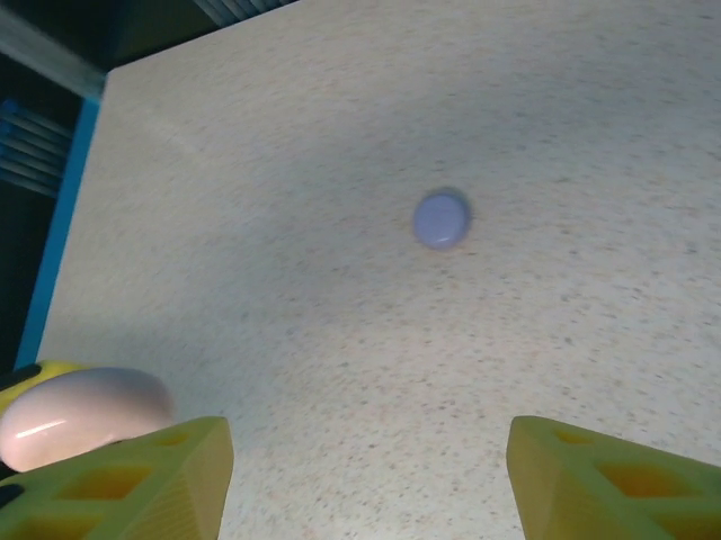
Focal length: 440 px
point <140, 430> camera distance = 14cm
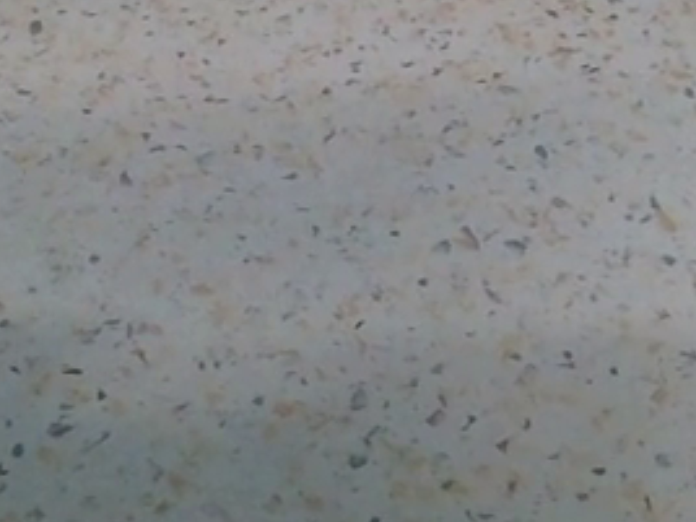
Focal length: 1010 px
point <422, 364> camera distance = 19cm
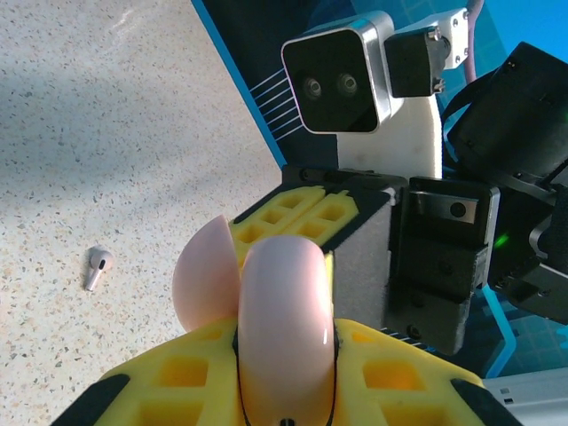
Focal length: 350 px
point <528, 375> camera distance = 36cm
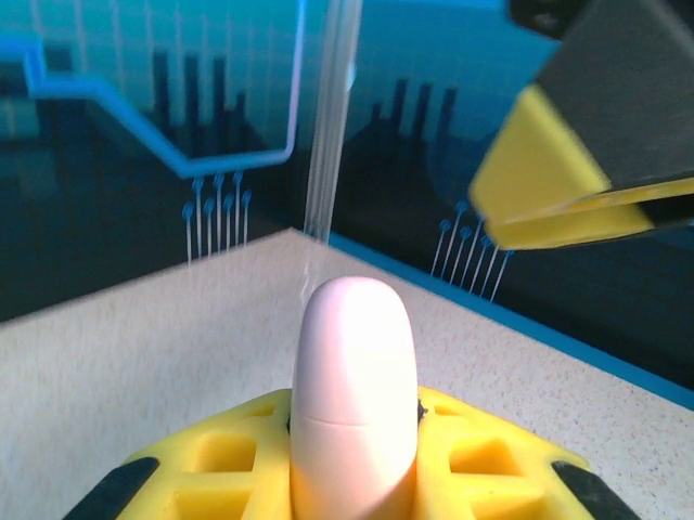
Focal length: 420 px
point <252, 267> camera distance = 66cm
